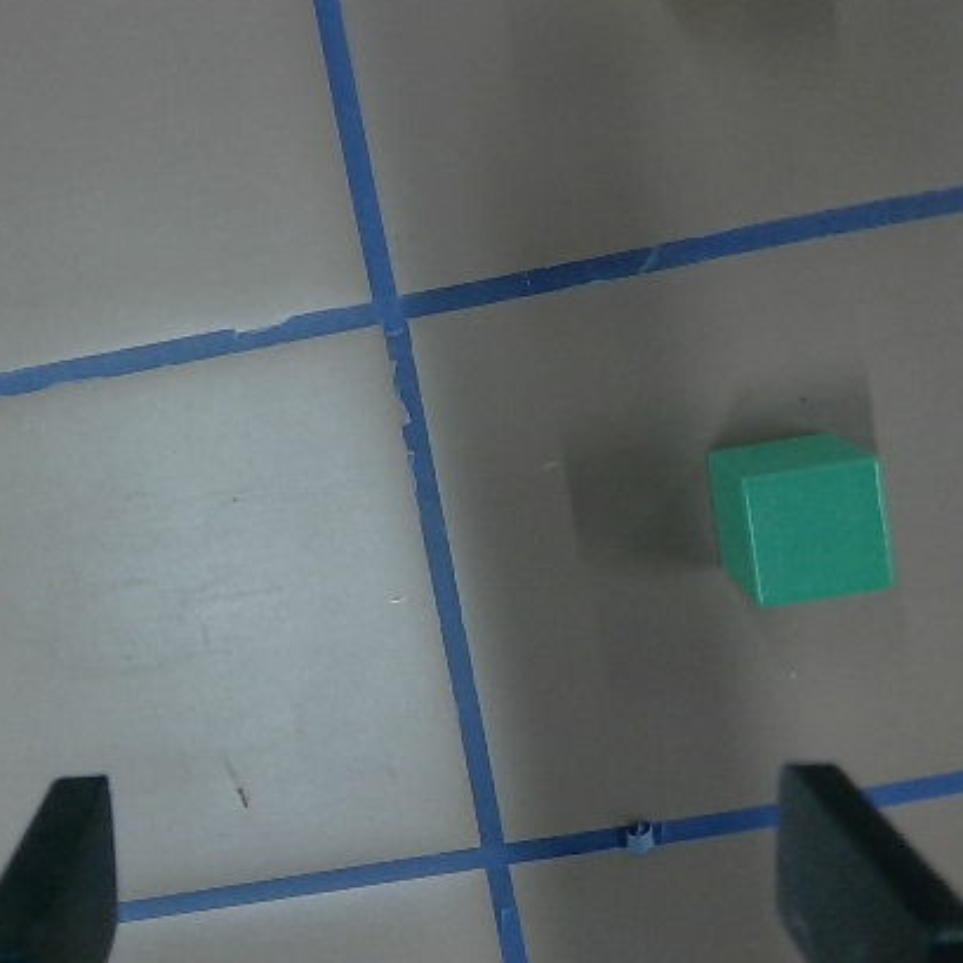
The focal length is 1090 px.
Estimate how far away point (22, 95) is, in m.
0.428
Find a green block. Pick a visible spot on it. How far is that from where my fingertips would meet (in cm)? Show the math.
Where the fingertips would meet: pixel (437, 793), depth ~ 16.0 cm
Green block: pixel (799, 502), depth ~ 38.8 cm
Ahead = object depth - fingertip depth = 38.8 - 16.0 = 22.8 cm
Right of the fingertips ~ 14.6 cm
Down from the fingertips ~ -2.2 cm
Distance = sqrt(ahead**2 + right**2 + down**2) = sqrt(22.8**2 + 14.6**2 + (-2.2)**2) = 27.2 cm
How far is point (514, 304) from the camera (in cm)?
43.0
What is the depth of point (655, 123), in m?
0.416
